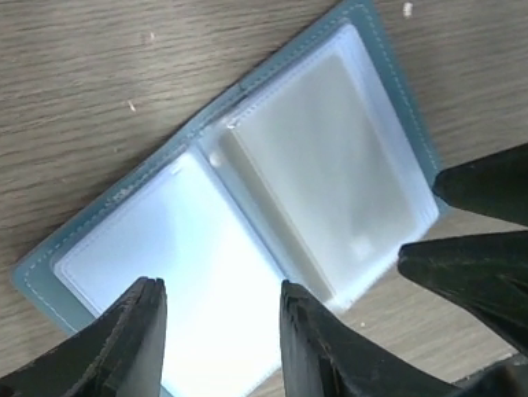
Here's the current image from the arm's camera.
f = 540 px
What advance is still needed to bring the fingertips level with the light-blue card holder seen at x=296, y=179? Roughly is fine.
6cm along the approach axis.
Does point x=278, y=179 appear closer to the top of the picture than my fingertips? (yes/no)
Yes.
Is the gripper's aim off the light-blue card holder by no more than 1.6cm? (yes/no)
no
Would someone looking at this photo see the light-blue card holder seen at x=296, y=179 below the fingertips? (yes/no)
No.
